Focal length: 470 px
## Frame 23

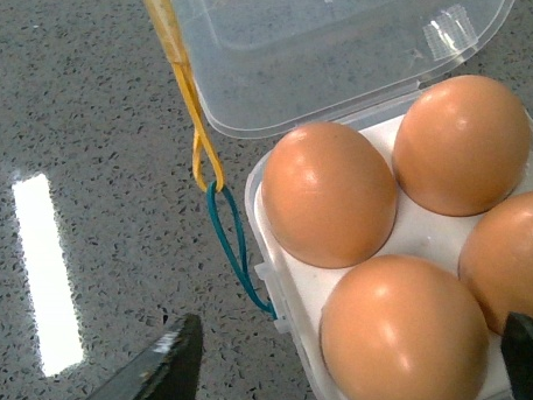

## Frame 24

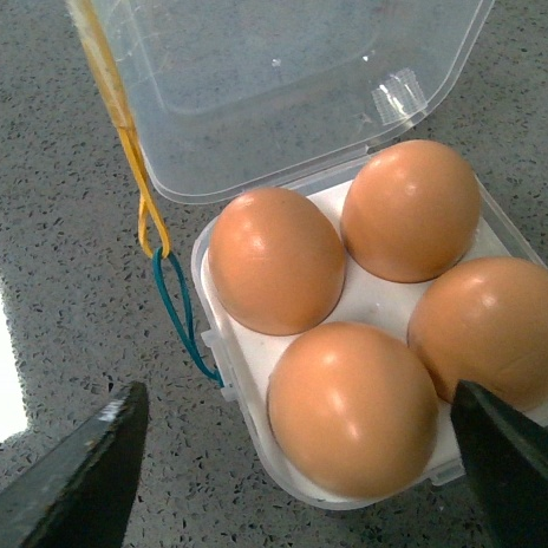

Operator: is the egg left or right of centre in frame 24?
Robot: right
